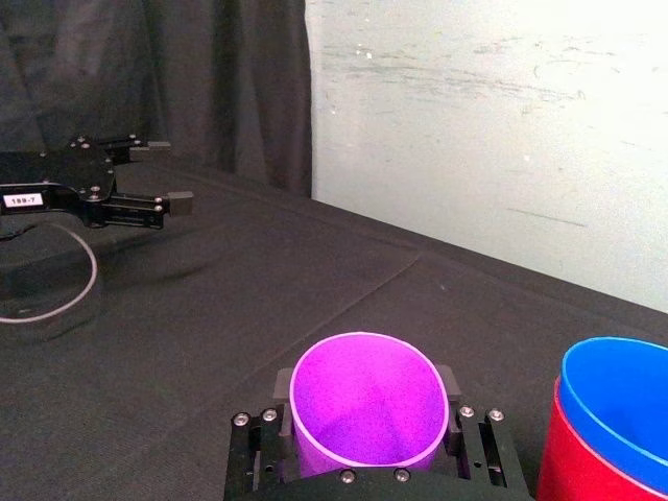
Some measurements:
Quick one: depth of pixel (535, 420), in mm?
245 mm
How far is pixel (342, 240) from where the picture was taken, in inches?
18.3 in
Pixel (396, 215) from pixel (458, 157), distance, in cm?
18.2 cm
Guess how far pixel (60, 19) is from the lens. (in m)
0.611 m
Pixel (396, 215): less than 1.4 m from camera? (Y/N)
Y
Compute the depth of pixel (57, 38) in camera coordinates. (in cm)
61.6 cm
